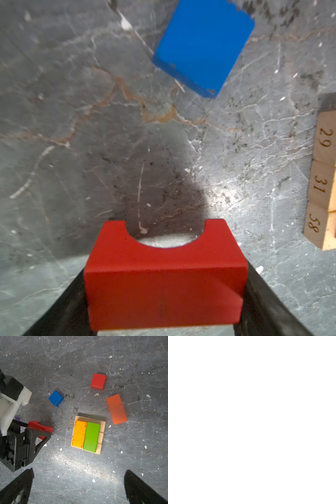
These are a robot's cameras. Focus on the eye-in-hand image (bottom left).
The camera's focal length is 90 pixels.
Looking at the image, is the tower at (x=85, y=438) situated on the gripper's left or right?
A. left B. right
B.
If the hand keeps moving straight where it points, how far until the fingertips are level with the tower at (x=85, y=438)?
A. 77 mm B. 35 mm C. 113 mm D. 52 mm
C.
